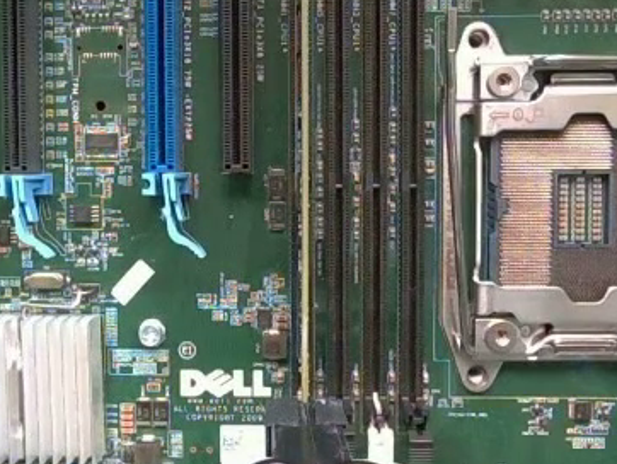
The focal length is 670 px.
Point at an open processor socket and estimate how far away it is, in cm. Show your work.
Location: (588, 205)
Opposite edges: (583, 57), (583, 359)
Span in the image = 359 − 57 = 302 px
Actual span ≈ 8.4 cm
Distance from the camera = focal length × actual span ÷ span in the image = 670 × 8.4 ÷ 302 = 18.6 cm
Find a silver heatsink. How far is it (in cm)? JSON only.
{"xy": [21, 388], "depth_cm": 19.1}
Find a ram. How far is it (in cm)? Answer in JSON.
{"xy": [305, 137], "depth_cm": 18.6}
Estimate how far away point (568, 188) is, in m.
0.187
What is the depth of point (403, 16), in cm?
18.8
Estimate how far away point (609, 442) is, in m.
0.192
